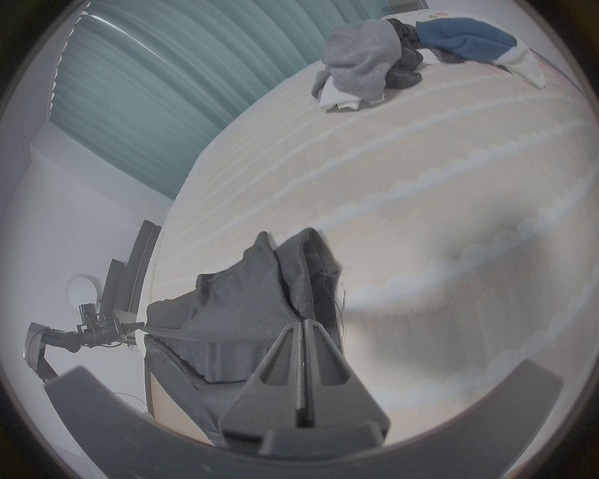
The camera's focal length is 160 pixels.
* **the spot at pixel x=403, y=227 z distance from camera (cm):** 11.7
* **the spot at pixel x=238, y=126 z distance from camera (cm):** 67.9
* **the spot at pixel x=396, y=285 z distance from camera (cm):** 10.5
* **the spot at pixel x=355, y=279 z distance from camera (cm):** 12.4
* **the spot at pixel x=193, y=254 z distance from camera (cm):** 32.3
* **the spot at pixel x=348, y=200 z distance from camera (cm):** 15.6
